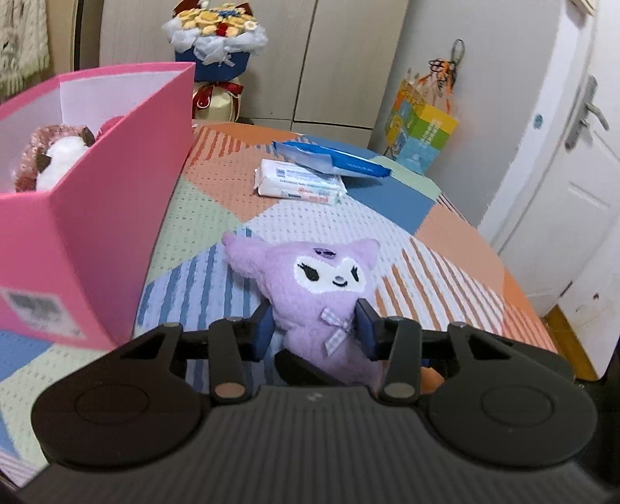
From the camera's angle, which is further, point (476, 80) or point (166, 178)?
point (476, 80)

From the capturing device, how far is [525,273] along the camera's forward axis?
81.6 centimetres

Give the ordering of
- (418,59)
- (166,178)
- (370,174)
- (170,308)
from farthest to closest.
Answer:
(418,59) > (370,174) > (166,178) > (170,308)

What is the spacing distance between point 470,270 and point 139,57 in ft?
3.273

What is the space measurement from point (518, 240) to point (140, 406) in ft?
2.960

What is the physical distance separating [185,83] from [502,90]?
0.674 m

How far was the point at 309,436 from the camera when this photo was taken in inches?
1.78

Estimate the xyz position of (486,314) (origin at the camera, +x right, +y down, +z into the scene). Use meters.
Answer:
(0.155, 0.067, 0.220)

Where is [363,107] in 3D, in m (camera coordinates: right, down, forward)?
(0.193, -0.511, 1.027)

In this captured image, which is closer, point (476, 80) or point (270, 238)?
point (270, 238)

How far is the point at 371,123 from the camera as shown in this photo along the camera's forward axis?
1081 millimetres

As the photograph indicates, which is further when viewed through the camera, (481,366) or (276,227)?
(276,227)

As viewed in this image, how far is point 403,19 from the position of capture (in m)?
0.812

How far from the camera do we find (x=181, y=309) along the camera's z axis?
167mm

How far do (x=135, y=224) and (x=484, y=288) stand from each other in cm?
30.0

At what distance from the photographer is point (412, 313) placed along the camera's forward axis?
0.678ft

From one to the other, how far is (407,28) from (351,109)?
1.366 ft

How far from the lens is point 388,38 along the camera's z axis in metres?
0.851

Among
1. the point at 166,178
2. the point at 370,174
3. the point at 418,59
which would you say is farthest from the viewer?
the point at 418,59

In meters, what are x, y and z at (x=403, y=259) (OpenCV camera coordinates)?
(0.083, 0.018, 0.255)

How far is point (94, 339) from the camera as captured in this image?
11.1cm

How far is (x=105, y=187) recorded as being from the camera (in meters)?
0.104
